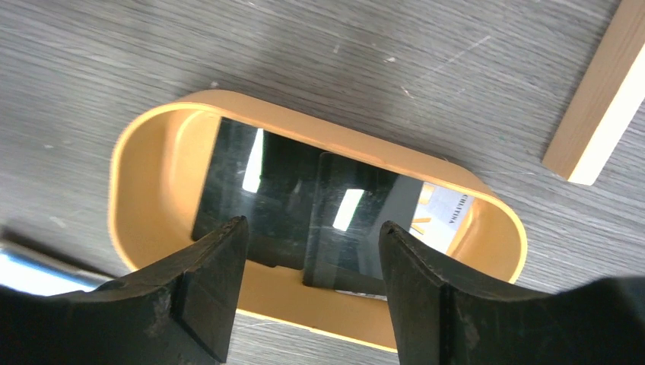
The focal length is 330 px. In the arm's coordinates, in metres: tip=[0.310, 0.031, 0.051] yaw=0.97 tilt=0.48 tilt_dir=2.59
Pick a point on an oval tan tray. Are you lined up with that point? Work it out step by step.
Oval tan tray: pixel (166, 141)
Spot straight below the gripper: (314, 199)
Gap right in the picture ≈ -0.074 m
Gap up in the picture ≈ 0.032 m
Picture right, in the arm's axes = (cos(yaw), sin(yaw)) = (cos(0.97), sin(0.97)) = (0.565, 0.825)
Picture up, in the arm's axes = (-sin(yaw), cos(yaw)) = (-0.825, 0.565)
Move = gap right · picture right + gap up · picture up = -0.074 · (0.565, 0.825) + 0.032 · (-0.825, 0.565) = (-0.068, -0.043) m
Target = tip + move = (0.310, 0.031) + (-0.068, -0.043) = (0.242, -0.012) m
Length of the move = √((-0.068)² + (-0.043)²) = 0.080 m
Lined up (within 0.02 m)? 0.080 ≥ 0.02, so no
